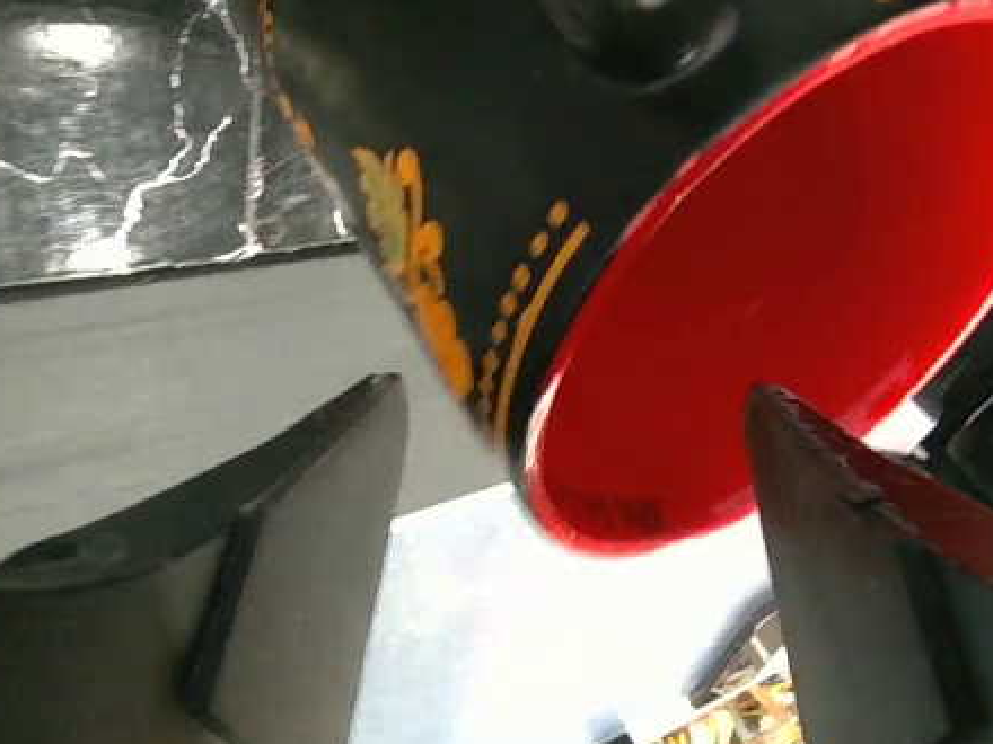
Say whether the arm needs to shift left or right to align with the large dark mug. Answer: Right.
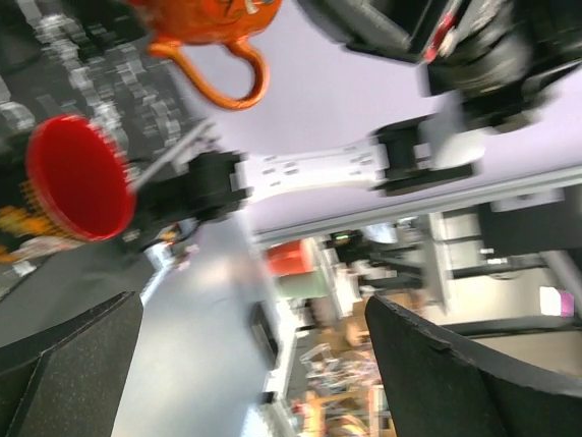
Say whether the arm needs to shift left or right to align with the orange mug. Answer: Left.
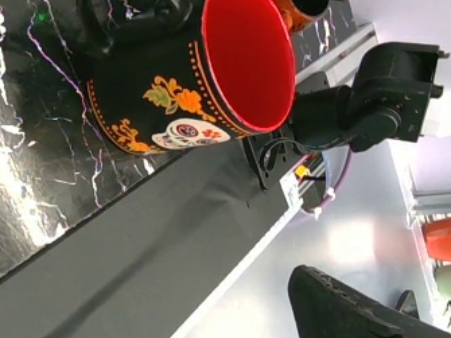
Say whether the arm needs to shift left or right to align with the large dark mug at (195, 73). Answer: Right.
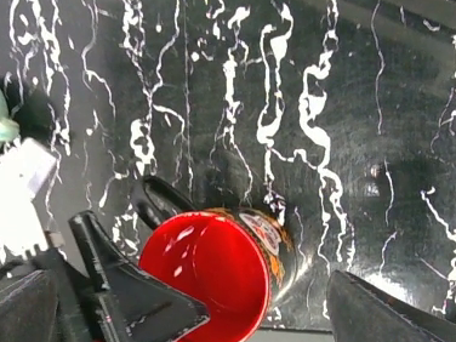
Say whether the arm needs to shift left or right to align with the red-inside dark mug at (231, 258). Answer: Right.
